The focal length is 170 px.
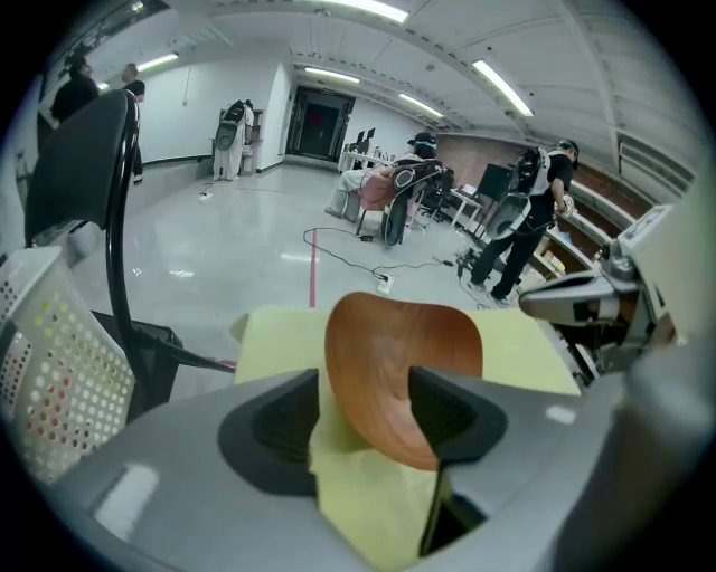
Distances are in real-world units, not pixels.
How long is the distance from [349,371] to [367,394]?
1.43 inches

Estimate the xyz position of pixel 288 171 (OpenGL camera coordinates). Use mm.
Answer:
(-1831, 2737, -3396)

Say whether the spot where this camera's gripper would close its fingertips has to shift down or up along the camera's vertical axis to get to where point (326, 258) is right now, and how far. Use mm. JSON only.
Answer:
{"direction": "up", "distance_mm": 246}

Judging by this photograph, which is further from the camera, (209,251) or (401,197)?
(401,197)

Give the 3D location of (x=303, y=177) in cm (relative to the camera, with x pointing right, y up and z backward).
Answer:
(-130.7, 233.5, -315.5)

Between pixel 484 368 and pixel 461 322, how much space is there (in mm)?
161

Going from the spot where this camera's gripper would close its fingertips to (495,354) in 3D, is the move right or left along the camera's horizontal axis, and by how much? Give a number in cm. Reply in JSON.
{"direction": "right", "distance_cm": 31.6}

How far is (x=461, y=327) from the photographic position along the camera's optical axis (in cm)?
25.9

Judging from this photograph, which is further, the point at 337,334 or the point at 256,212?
the point at 256,212

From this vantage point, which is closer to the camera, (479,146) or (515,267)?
(515,267)

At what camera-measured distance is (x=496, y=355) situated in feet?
1.113

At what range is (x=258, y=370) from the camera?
0.633 ft

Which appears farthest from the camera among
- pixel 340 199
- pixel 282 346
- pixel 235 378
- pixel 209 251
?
pixel 340 199

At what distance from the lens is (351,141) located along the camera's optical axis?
4.269 metres

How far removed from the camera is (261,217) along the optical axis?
55.60 inches

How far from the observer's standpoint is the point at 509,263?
4.585ft

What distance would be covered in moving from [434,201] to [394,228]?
4.895 ft

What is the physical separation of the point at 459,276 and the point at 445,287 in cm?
41.1

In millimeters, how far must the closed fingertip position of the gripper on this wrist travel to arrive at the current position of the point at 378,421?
108

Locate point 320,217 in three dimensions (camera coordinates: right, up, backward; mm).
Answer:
(-476, 739, -1726)

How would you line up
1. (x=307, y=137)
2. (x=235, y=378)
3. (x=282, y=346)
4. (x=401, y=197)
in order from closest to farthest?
(x=235, y=378) < (x=282, y=346) < (x=401, y=197) < (x=307, y=137)

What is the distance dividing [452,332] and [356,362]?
17.5cm

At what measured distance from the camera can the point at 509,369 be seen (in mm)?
315

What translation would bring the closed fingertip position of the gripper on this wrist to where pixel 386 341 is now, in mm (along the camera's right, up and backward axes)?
(24, -28, -127)

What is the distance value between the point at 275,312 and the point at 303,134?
635.0 cm

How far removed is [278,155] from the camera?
143.63 inches

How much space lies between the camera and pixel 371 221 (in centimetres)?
197.4
